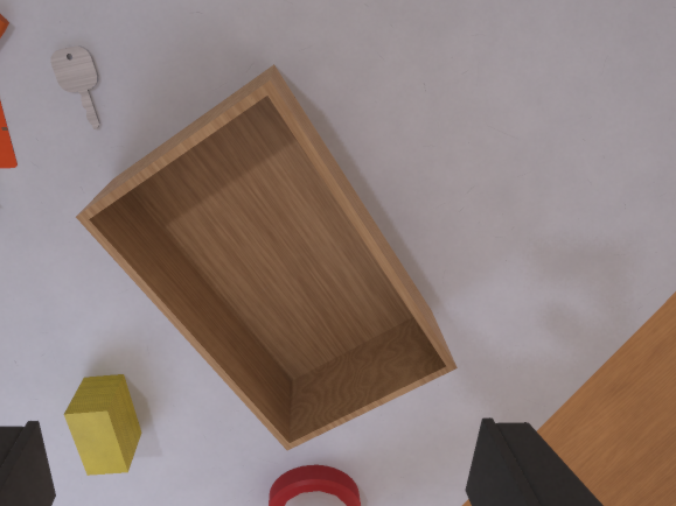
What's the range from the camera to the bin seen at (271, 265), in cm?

approx. 40.6 cm

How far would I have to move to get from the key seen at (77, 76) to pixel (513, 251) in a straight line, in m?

approx. 0.335 m

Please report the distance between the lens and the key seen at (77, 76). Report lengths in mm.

approx. 335 mm

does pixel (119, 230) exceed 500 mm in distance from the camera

no

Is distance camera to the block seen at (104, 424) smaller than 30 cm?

no

